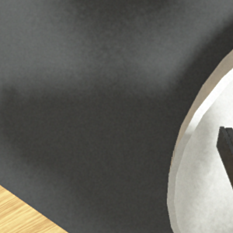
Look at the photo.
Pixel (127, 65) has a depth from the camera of 19.0 centimetres.
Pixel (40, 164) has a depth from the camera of 22.9 centimetres.
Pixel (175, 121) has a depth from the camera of 20.9 centimetres.
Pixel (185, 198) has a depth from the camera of 17.5 centimetres.
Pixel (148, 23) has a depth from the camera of 17.7 centimetres.
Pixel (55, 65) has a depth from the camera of 19.1 centimetres.
